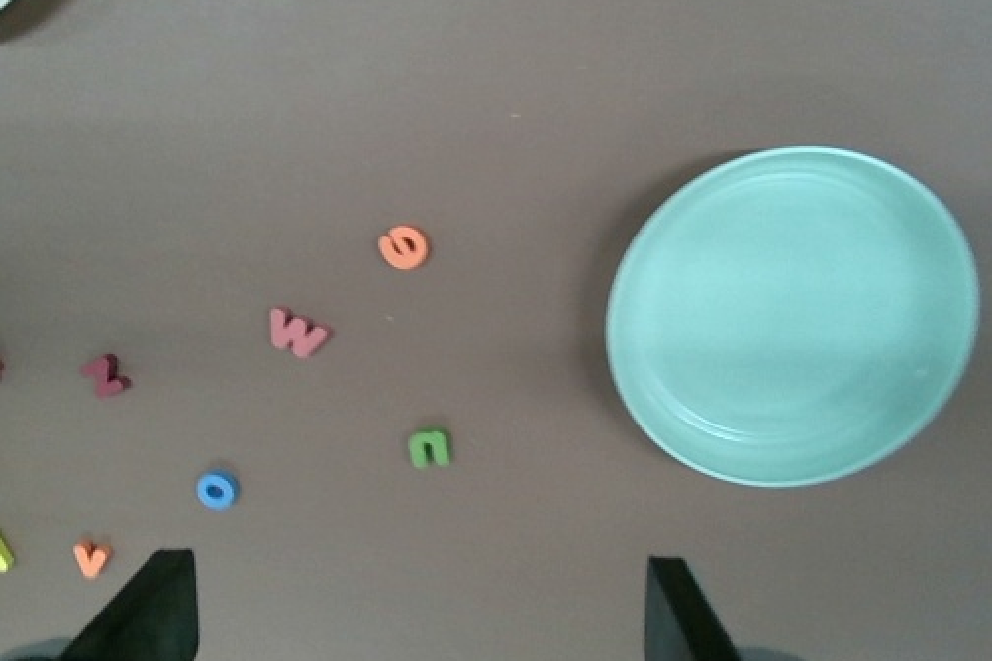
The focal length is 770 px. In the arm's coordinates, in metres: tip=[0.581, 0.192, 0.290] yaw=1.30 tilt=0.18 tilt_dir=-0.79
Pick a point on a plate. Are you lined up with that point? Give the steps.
Plate: at (793, 321)
Going straight down, the gripper lands at: (498, 260)
Gap right in the picture ~ 0.169 m
Gap up in the picture ~ -0.034 m
Picture right, in the arm's axes = (cos(yaw), sin(yaw)) = (cos(1.30), sin(1.30)) = (0.267, 0.964)
Picture up, in the arm's axes = (-sin(yaw), cos(yaw)) = (-0.964, 0.267)
Move = gap right * picture right + gap up * picture up = 0.169 * (0.267, 0.964) + (-0.034) * (-0.964, 0.267) = (0.078, 0.154) m
New position = tip + move = (0.581, 0.192) + (0.078, 0.154) = (0.659, 0.346) m
Distance to move = sqrt(0.078**2 + 0.154**2) = 0.173 m
Lined up (within 0.02 m)? 0.173 >= 0.02, so no
